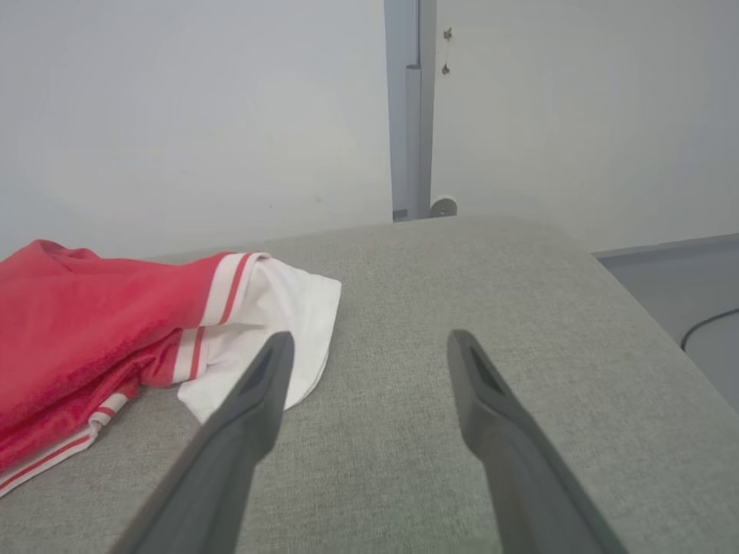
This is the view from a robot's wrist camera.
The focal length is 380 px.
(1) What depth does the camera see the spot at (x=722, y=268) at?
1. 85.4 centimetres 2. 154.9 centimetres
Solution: 1
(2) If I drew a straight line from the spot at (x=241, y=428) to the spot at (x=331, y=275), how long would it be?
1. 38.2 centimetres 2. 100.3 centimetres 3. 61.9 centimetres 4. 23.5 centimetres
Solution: 4
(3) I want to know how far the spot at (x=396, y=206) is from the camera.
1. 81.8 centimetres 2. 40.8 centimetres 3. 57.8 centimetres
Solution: 3
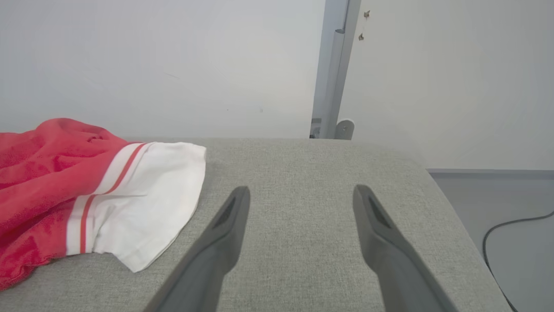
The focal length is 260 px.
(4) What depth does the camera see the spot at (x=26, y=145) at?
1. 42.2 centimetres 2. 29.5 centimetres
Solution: 2
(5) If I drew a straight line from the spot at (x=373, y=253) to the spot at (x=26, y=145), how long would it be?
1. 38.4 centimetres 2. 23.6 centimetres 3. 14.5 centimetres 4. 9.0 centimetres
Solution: 1
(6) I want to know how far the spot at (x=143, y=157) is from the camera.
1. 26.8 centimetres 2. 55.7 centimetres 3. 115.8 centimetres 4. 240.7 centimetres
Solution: 1
